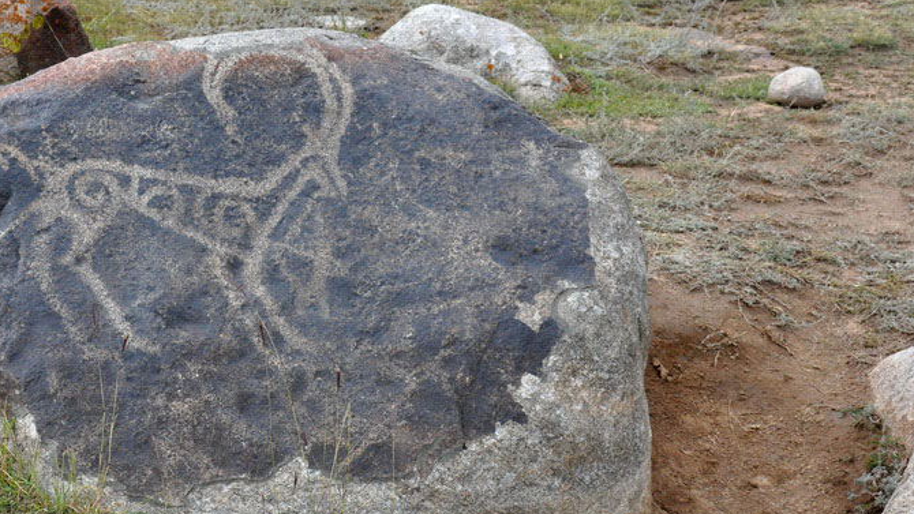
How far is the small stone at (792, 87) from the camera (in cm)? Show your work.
Edge pixels: (766, 92), (826, 92)
Actual size: about 35.5 cm
Size in pixels = 826 - 766 = 60 px
Focal length: about 1120 px
Distance = focal length * actual size / size in pixels = 1120 * 35.5 / 60 = 662.7 cm
